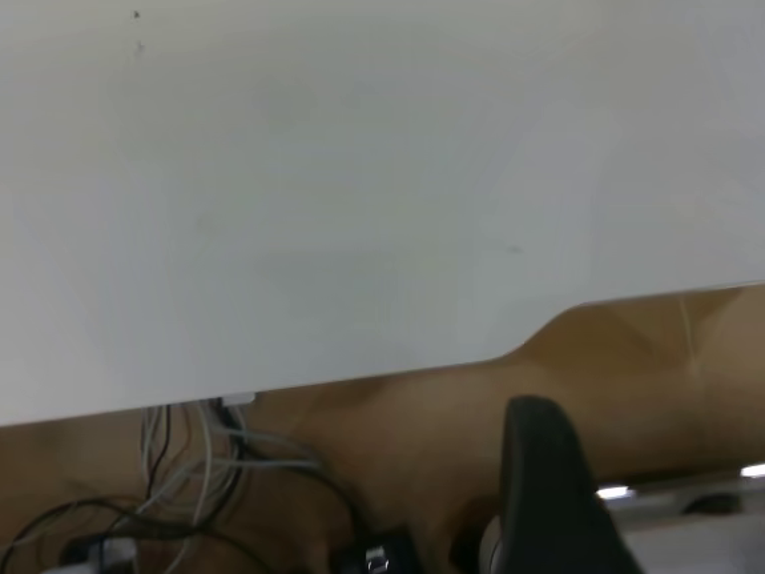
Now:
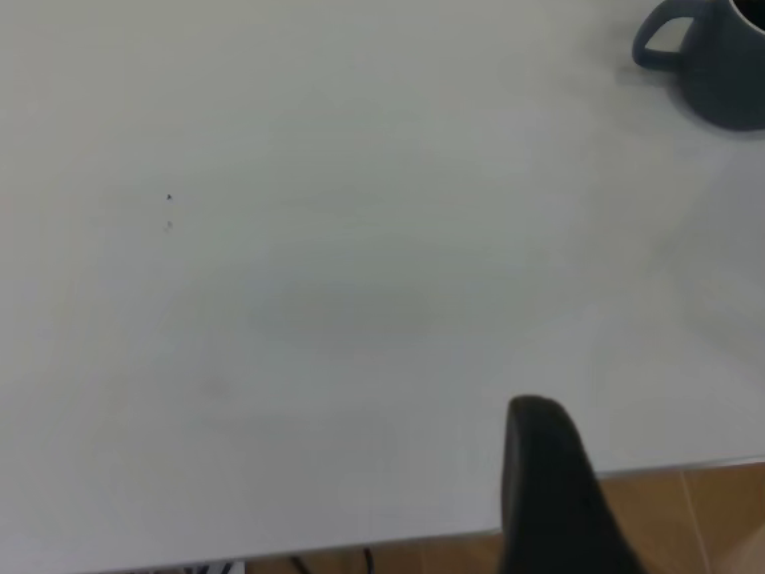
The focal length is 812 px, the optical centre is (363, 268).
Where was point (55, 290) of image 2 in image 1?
[26, 131]
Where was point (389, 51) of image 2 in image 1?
out of view
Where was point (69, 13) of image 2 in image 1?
out of view
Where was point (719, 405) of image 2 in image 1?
[722, 229]
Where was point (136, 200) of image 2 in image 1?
[99, 22]
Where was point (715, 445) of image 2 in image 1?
[714, 270]
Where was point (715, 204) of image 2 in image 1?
[737, 5]
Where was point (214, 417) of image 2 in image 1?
[210, 261]
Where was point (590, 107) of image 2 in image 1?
out of view
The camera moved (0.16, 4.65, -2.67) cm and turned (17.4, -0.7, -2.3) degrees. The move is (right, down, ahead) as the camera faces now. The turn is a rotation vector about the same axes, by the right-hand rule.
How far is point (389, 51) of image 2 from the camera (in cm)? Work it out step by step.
Same point in image 1: out of view, so can't triangulate
Estimated depth: about 59.1 cm
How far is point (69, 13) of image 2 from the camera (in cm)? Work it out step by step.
Same point in image 1: out of view, so can't triangulate
Estimated depth: about 61.5 cm
